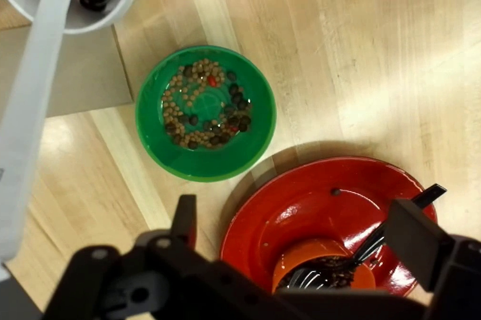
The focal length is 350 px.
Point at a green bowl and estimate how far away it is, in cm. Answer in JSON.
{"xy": [205, 164], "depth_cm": 34.0}
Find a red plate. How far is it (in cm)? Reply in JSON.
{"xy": [304, 187], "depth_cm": 38.0}
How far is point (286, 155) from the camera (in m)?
0.38
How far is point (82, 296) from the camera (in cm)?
8.8
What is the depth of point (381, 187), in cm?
38.2
